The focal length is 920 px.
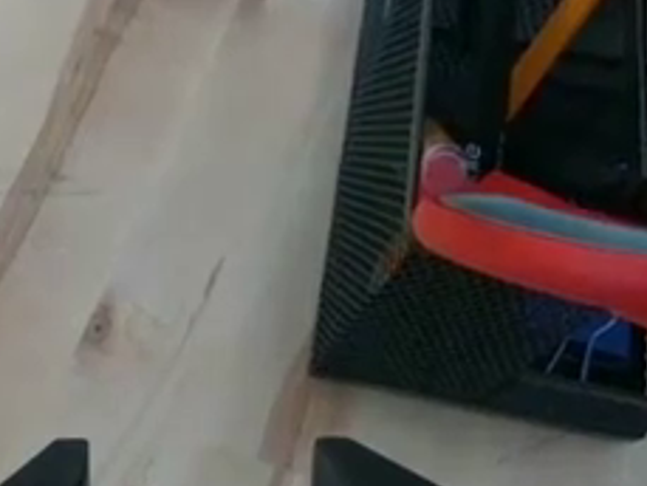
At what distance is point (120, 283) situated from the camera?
11.66 inches

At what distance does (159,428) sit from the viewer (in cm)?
27.8

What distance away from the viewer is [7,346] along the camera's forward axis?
27.8 centimetres

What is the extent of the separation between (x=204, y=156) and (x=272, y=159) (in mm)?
24

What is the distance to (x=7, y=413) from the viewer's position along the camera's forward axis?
268mm

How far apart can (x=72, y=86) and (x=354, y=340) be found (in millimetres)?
139

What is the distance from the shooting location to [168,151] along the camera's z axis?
12.70 inches

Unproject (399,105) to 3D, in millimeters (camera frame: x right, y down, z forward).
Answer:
(20, -40, 284)

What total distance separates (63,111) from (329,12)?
0.361 feet

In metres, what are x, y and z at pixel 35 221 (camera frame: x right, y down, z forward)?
(-0.097, -0.008, 0.299)

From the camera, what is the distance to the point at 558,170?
28.2 centimetres

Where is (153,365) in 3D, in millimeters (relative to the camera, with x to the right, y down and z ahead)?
(-54, 39, 286)

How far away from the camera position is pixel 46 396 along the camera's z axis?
0.27 meters

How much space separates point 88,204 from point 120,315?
0.04m

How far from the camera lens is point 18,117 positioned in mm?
315

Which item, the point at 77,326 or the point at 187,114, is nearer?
the point at 77,326

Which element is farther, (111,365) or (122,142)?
(122,142)

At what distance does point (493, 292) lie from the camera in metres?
0.25

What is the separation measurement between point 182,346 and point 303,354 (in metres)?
0.04

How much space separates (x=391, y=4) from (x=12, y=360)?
6.74 inches
